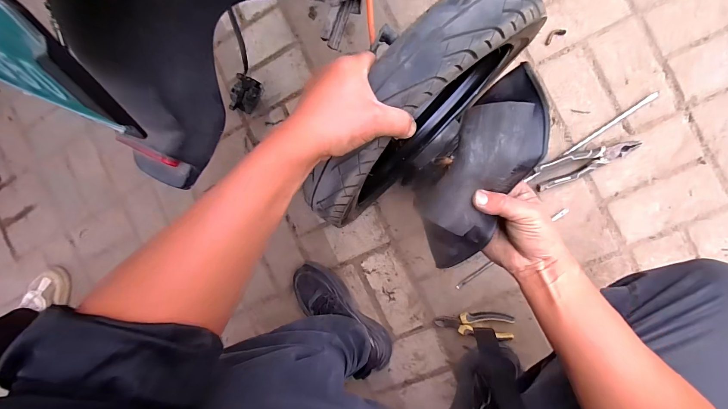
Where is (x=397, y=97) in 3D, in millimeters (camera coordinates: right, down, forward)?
(30, -95, 270)

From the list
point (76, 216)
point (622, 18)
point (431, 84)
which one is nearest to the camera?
point (431, 84)

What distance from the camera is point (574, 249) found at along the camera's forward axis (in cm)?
61.6

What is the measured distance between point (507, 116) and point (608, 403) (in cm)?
26.0

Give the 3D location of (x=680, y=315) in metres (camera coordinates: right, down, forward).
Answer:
(0.357, 0.125, 0.345)

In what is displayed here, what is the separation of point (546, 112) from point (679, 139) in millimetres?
512

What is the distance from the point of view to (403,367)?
0.672 meters

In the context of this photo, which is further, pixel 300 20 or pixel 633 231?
pixel 300 20

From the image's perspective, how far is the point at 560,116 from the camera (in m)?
0.599

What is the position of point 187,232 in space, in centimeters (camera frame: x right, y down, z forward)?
(-12.0, 1.9, 20.8)

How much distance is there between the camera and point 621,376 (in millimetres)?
258

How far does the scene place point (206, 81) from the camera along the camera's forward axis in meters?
0.308

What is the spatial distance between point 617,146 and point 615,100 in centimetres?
8.9

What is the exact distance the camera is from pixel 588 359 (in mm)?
275

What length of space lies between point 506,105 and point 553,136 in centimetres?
41.6

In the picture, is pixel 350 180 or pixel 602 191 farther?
pixel 602 191

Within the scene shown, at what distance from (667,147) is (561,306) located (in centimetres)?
52.0

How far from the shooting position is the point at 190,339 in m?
0.186

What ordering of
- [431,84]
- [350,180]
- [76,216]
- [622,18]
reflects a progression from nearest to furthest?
1. [431,84]
2. [350,180]
3. [622,18]
4. [76,216]

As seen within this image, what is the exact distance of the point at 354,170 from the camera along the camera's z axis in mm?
315

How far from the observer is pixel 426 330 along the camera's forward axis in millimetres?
660

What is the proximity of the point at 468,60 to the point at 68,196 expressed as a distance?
998mm

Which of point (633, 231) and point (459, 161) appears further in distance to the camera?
point (633, 231)
